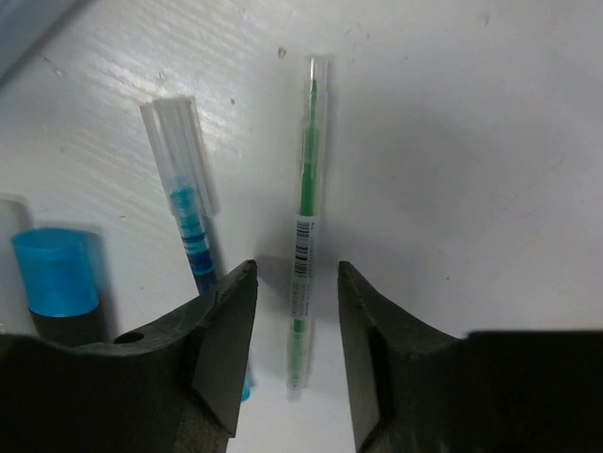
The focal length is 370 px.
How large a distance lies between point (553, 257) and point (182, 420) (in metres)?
0.15

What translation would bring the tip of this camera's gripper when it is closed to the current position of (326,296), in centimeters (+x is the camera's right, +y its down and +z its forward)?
(1.3, 1.3, 1.2)

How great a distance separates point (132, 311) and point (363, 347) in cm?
13.0

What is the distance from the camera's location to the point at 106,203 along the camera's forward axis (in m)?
0.14

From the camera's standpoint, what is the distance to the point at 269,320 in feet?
0.55

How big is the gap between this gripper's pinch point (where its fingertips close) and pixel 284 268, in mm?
8

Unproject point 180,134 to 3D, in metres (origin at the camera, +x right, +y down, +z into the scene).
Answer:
(-0.046, -0.032, 0.131)

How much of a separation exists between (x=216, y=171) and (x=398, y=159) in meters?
0.07

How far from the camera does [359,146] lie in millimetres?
132

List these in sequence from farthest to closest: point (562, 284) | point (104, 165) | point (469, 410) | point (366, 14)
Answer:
point (562, 284)
point (104, 165)
point (366, 14)
point (469, 410)

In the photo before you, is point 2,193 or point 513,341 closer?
point 513,341

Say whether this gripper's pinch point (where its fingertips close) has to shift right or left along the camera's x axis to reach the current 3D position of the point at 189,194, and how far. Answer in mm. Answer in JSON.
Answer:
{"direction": "left", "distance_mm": 40}

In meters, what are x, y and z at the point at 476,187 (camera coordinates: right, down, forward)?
(0.063, -0.014, 0.138)

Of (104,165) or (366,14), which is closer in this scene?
(366,14)

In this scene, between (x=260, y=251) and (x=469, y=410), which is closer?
(x=469, y=410)

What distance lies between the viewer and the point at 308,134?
0.13 metres

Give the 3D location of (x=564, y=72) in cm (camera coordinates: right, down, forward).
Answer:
(8.4, -5.0, 12.0)

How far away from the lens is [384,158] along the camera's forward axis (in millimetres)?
134

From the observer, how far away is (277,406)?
19.3cm

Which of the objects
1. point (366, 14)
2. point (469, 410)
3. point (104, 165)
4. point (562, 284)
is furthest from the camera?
point (562, 284)

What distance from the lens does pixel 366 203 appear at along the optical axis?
0.14m

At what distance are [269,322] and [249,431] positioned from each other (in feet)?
0.27

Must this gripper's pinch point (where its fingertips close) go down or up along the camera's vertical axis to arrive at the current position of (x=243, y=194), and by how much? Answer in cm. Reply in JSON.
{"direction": "up", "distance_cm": 3.0}

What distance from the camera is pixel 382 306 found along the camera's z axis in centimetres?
9.5

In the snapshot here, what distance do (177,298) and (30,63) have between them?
0.10 metres

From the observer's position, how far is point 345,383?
18.5cm
